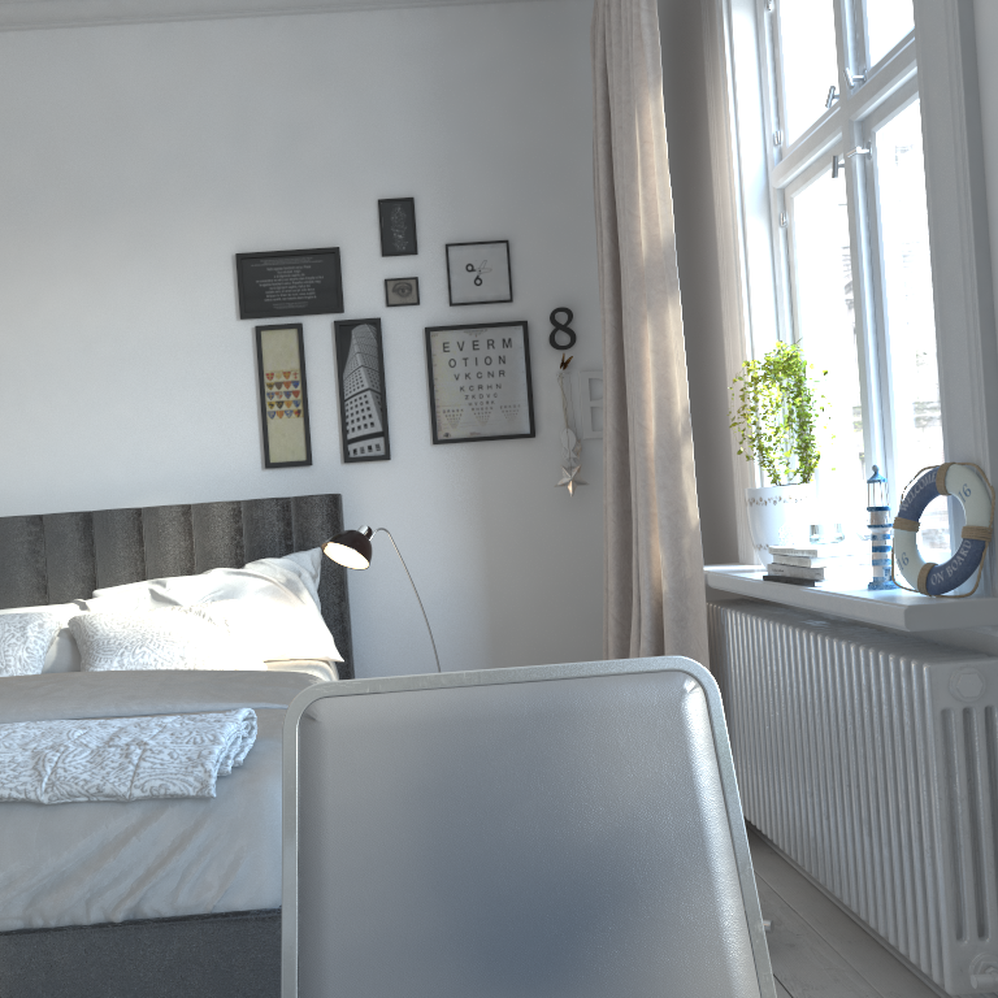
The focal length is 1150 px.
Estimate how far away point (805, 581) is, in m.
2.446
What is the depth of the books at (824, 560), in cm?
245.7
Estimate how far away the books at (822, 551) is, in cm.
245.2
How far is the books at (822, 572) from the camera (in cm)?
246.6
